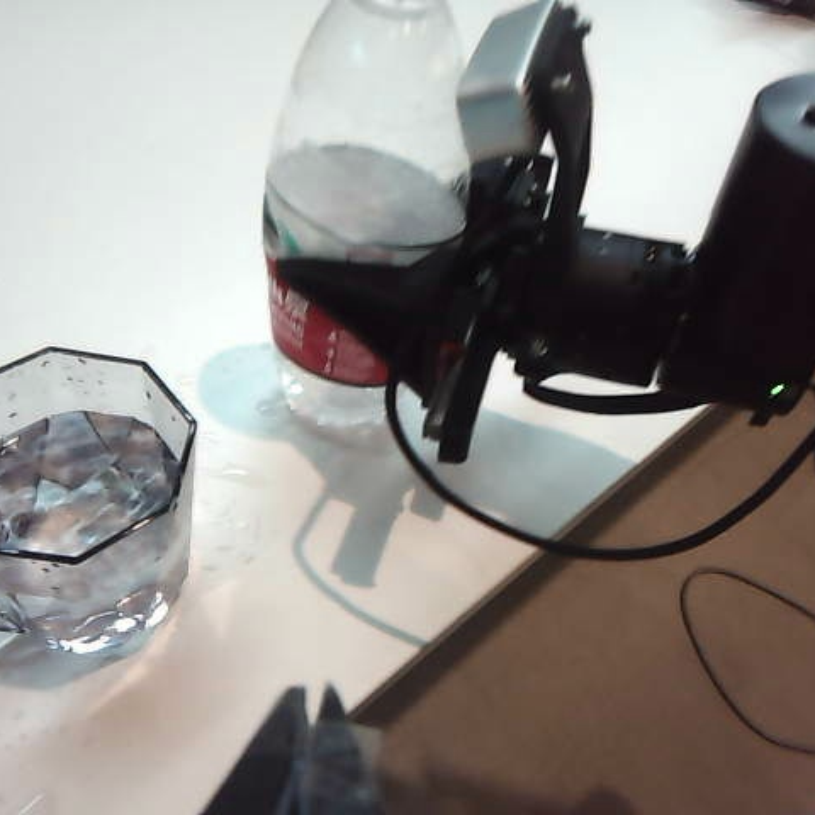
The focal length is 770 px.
* **gripper-frame offset to the bottle at x=365, y=174 (centimeters; use signs: + is right and up and forward):** [0.0, 2.1, 21.1]
